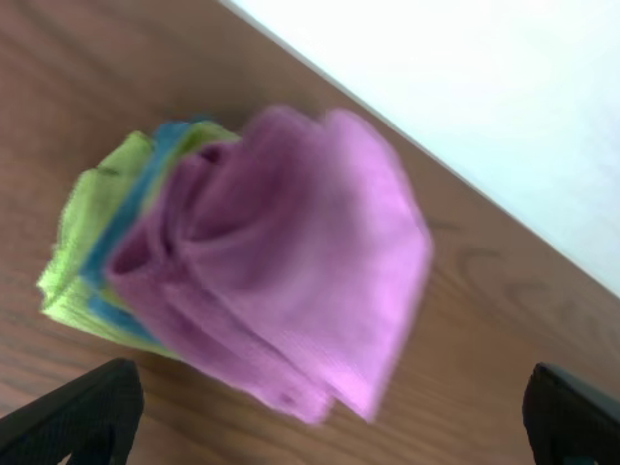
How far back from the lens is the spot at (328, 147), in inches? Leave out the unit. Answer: 8.1
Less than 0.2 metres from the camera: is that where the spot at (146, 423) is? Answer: No
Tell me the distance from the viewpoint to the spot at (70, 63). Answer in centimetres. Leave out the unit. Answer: 29.1
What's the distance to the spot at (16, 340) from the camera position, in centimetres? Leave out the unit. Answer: 24.7
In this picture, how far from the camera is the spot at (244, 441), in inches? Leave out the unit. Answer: 12.1
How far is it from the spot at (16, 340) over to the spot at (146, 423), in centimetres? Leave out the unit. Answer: 9.3
